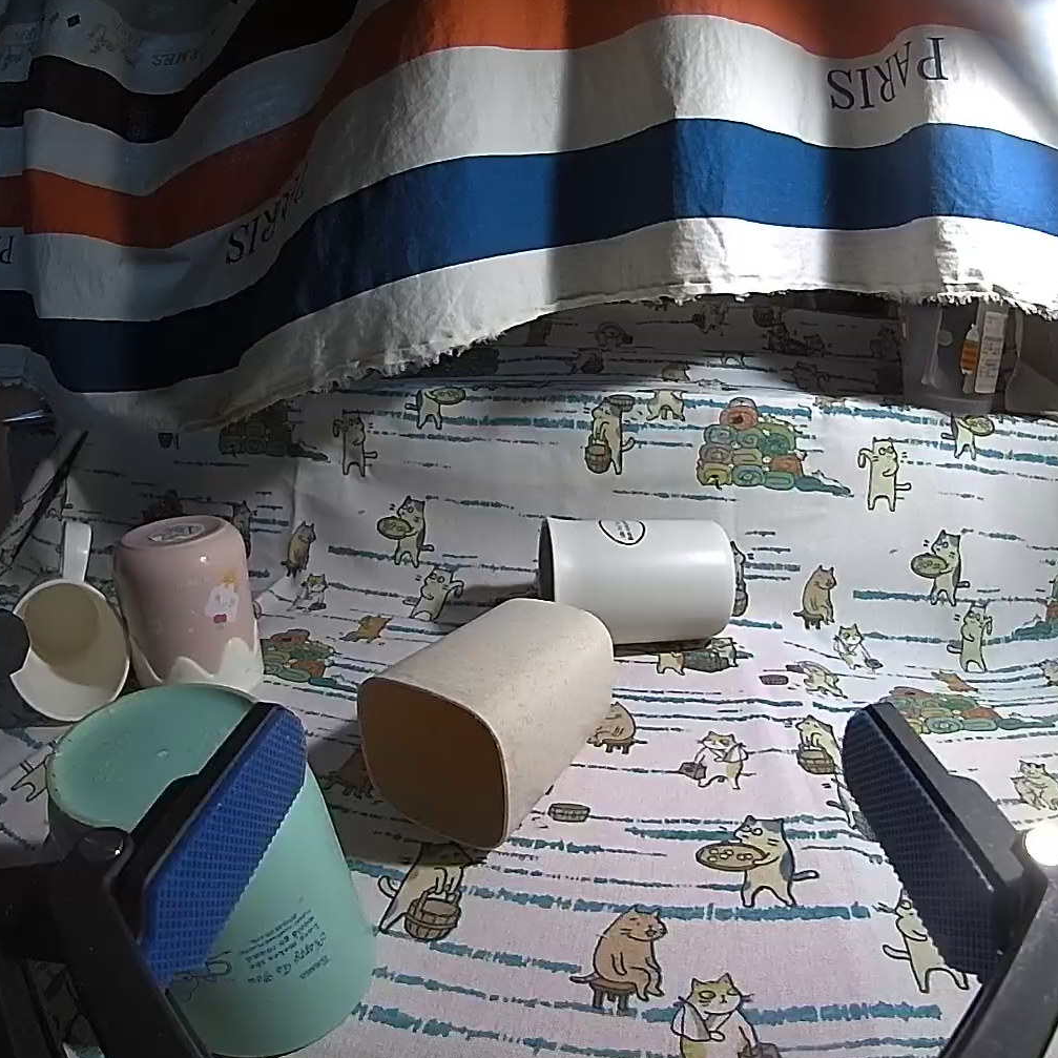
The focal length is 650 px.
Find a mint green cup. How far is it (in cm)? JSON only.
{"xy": [288, 970], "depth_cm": 12.5}
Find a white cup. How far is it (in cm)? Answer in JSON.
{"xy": [661, 581], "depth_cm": 36.8}
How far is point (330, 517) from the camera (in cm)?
48.2
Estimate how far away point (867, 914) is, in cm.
18.3
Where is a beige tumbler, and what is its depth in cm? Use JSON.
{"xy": [469, 728], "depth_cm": 20.8}
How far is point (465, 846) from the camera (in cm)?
22.6
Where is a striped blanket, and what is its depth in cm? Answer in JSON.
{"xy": [293, 107], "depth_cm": 39.7}
